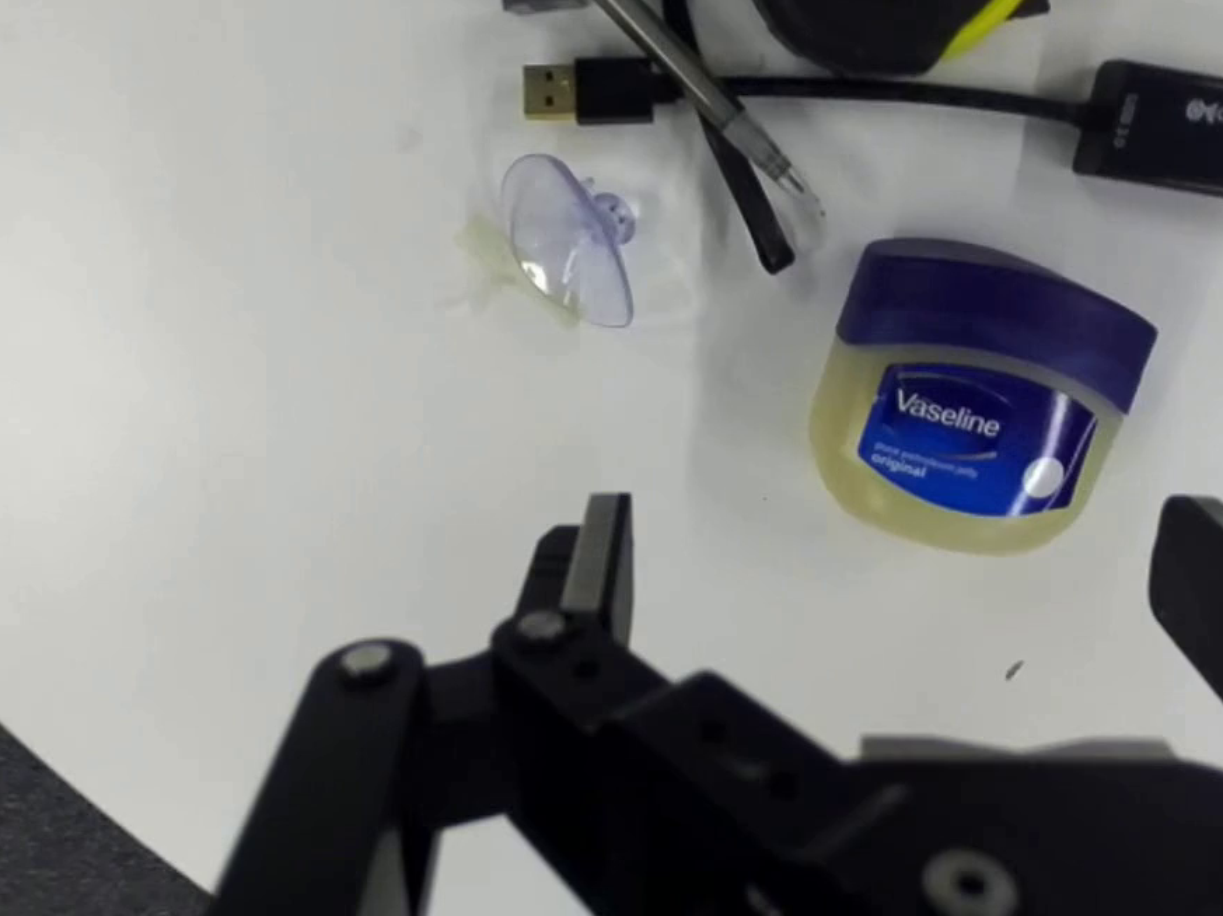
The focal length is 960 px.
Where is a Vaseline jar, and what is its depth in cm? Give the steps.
Location: (985, 364)
Opposite edges: (918, 540), (1022, 260)
Size in pixels = sqrt((1022 - 918)**2 + (540 - 260)**2) = 299 px
True size ~ 6.9 cm
Distance = focal length * true size / size in pixels = 960 * 6.9 / 299 = 22.2 cm
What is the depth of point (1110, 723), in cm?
29.6
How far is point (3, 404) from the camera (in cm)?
25.4
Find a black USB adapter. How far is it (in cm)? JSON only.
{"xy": [1197, 133], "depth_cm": 22.7}
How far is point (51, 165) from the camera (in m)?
0.236
